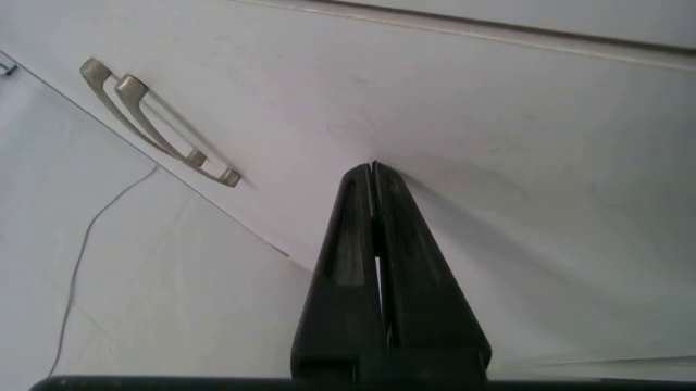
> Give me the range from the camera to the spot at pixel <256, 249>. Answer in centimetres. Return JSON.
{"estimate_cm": 88.1}
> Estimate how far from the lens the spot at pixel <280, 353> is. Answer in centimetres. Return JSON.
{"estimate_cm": 75.5}
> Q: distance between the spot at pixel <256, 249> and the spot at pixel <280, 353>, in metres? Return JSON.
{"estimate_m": 0.253}
